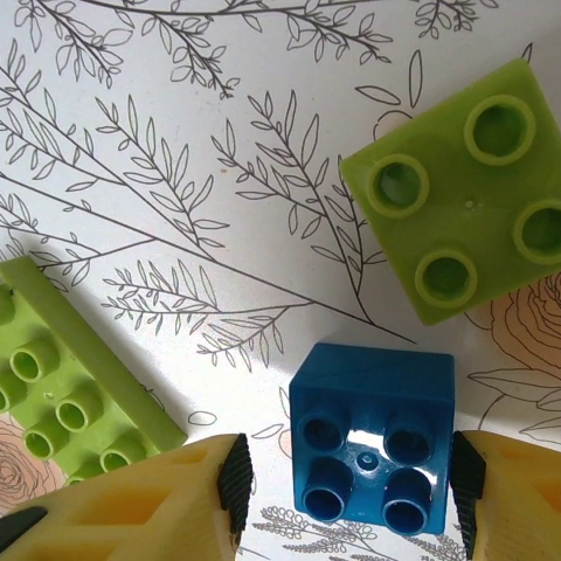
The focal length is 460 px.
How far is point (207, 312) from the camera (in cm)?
10.9
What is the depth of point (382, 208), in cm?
6.9
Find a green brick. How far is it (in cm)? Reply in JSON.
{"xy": [471, 193], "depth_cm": 7.0}
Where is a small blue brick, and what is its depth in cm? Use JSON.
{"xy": [372, 409], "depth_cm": 8.5}
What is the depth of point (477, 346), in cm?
9.7
